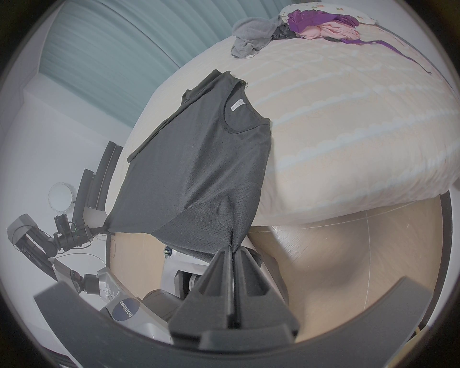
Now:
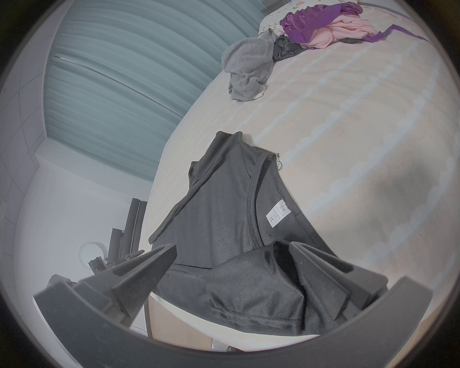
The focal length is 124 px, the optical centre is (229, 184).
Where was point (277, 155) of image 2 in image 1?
[246, 83]
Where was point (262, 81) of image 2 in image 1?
[257, 48]
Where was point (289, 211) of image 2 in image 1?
[243, 103]
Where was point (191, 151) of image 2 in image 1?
[186, 88]
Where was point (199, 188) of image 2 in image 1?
[188, 105]
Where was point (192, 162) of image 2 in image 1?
[187, 90]
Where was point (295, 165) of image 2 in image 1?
[254, 87]
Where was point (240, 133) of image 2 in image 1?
[229, 71]
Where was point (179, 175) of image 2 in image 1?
[170, 105]
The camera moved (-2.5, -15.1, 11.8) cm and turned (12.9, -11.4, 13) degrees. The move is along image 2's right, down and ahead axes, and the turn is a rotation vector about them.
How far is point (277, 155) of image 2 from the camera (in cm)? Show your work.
Same point in image 1: (246, 83)
Lens distortion: too large to triangulate
Depth ≈ 17.8 cm
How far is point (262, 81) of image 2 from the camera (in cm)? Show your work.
Same point in image 1: (257, 48)
Lens distortion: too large to triangulate
Depth ≈ 26.9 cm
